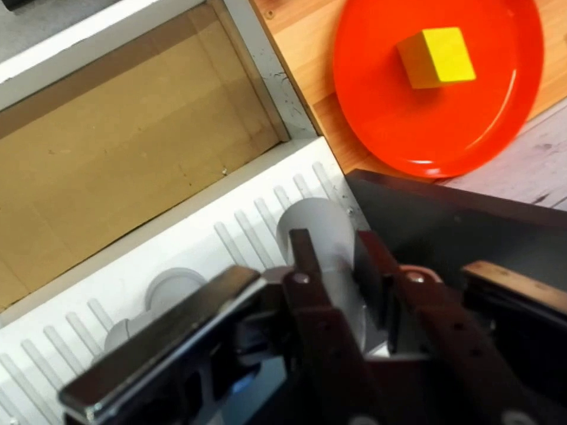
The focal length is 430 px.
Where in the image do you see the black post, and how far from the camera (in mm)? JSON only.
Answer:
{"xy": [442, 226], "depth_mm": 236}

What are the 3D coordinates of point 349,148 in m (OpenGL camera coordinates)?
(0.053, 0.051, -0.348)

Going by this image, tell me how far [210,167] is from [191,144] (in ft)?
0.095

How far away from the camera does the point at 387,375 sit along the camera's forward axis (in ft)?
0.301

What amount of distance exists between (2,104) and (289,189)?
0.814 ft

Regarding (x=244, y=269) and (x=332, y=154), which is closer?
(x=244, y=269)

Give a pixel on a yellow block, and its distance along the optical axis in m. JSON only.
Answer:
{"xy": [445, 58], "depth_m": 0.299}

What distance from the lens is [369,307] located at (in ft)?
0.499

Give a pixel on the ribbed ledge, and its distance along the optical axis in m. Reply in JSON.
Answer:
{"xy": [202, 235], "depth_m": 0.339}

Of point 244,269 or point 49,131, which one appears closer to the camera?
point 244,269

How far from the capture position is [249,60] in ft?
1.319

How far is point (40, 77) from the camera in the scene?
342 mm

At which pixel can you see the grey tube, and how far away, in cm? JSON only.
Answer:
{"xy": [339, 268], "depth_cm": 15.6}

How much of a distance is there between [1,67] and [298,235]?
10.83 inches

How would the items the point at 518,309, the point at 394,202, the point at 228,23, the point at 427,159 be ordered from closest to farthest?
the point at 518,309 < the point at 394,202 < the point at 427,159 < the point at 228,23

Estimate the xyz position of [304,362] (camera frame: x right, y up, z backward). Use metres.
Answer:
(0.004, -0.030, -0.087)

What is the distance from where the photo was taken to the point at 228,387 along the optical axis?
4.49 inches

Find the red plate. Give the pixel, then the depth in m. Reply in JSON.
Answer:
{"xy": [378, 127], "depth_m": 0.340}

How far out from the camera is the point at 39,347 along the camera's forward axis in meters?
0.323

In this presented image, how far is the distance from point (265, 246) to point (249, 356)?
230mm

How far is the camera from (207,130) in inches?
16.44

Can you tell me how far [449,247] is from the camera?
237 millimetres
